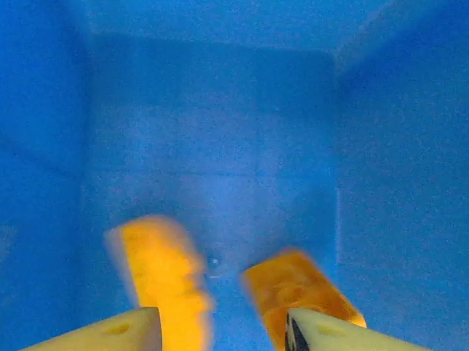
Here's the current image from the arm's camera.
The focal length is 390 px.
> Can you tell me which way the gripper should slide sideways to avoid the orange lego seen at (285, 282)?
Left
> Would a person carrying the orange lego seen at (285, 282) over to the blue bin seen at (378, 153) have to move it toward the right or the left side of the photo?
Right
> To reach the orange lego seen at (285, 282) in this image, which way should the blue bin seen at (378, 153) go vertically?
Down
